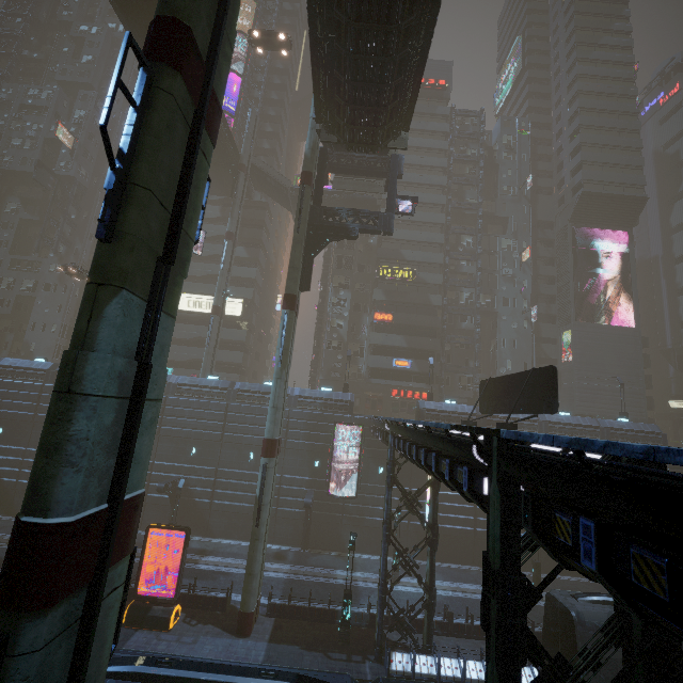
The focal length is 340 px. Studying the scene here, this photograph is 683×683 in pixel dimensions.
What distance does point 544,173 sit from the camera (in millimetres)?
55000

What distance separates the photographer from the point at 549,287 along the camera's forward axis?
5066 cm

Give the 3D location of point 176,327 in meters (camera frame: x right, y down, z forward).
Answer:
(-22.31, -1.95, 46.22)

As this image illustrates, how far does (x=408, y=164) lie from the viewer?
49.7 m

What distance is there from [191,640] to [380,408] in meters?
31.5

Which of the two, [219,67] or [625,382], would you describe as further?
[625,382]

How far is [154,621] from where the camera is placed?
18.0 meters

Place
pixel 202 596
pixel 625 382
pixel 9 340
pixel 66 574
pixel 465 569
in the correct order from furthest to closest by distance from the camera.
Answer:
1. pixel 9 340
2. pixel 625 382
3. pixel 465 569
4. pixel 202 596
5. pixel 66 574

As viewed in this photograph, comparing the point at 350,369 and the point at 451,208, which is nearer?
the point at 350,369

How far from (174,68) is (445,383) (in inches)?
1754

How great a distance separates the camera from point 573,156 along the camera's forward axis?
165 ft

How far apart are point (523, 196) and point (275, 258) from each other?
40.5 meters

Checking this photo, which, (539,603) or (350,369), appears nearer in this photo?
(539,603)

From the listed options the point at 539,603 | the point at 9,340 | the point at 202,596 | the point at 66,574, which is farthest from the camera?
the point at 9,340

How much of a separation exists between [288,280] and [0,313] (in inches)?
2083

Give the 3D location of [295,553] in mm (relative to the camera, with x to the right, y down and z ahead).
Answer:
(-3970, 18115, 29203)

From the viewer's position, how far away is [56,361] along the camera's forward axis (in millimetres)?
48719

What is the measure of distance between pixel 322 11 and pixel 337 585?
33.5m

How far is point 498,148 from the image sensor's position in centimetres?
5362

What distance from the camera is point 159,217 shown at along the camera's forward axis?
6.37 metres

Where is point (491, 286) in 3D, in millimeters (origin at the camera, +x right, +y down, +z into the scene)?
(21569, -7906, 49125)

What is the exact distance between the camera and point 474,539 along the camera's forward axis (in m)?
30.9

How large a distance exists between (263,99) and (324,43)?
46.3 m
